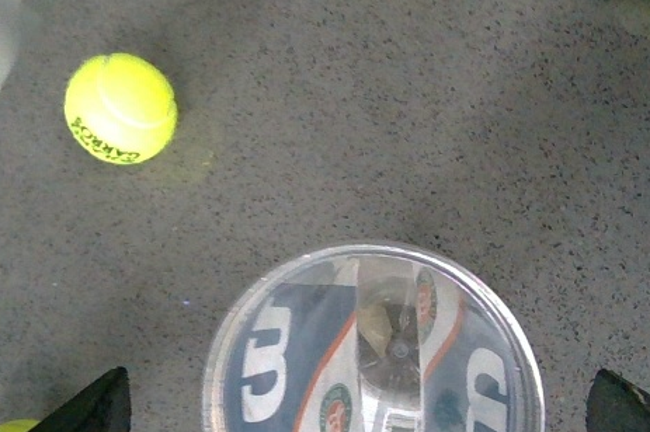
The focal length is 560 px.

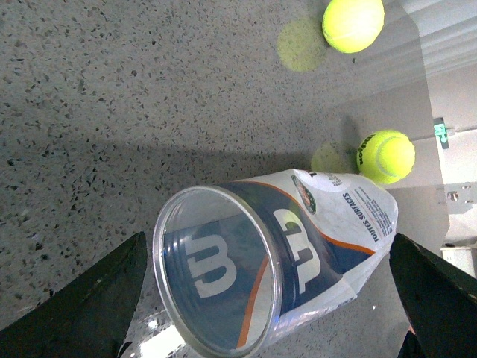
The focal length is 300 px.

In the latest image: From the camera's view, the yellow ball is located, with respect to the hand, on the right.
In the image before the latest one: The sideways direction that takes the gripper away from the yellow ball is right.
